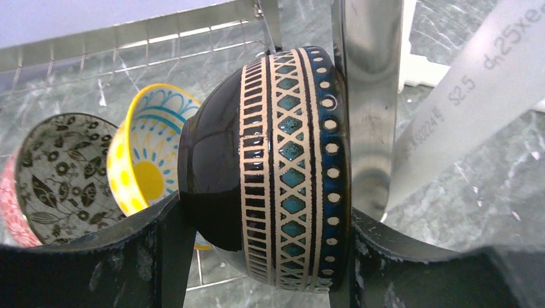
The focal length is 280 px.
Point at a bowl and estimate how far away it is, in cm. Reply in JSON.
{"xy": [263, 170], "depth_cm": 8.4}
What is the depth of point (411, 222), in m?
0.264
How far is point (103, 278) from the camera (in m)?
0.061
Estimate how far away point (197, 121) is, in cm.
10.4
